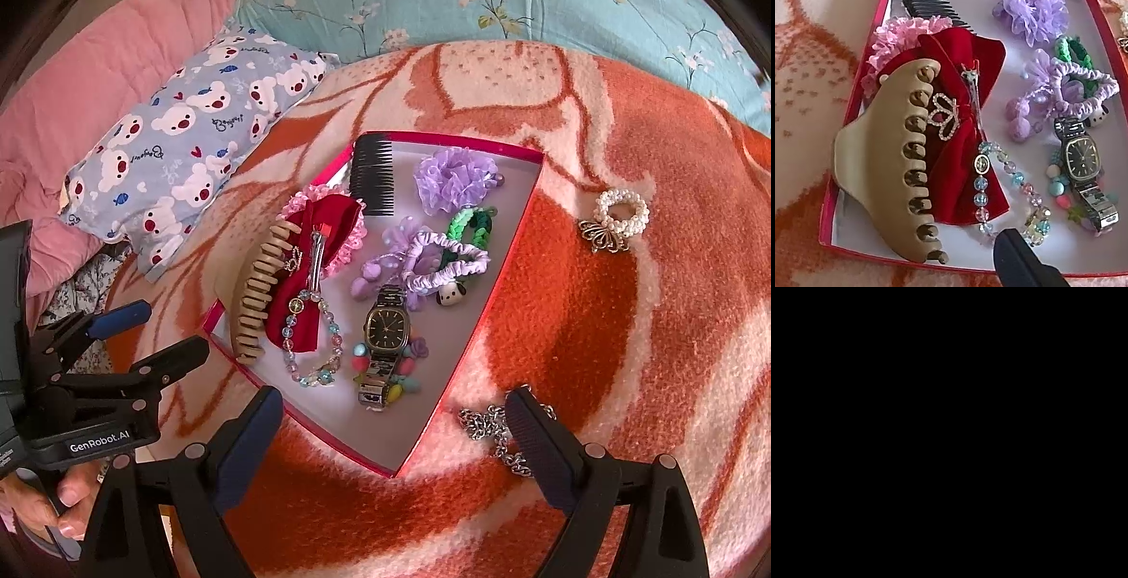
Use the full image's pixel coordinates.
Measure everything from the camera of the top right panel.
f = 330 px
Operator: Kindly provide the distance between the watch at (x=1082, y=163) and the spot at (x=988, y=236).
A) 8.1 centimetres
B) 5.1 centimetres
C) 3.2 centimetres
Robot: A)
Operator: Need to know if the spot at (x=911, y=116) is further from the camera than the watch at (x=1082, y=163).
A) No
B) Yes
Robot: A)
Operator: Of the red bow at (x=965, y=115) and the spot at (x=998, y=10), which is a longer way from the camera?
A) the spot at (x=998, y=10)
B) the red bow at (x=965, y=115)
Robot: A)
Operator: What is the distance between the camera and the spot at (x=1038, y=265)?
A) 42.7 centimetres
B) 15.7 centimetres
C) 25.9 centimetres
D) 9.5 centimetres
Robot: D)
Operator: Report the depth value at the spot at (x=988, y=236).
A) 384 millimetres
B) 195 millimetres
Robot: B)
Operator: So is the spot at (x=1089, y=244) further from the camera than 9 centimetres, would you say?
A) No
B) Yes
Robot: B)
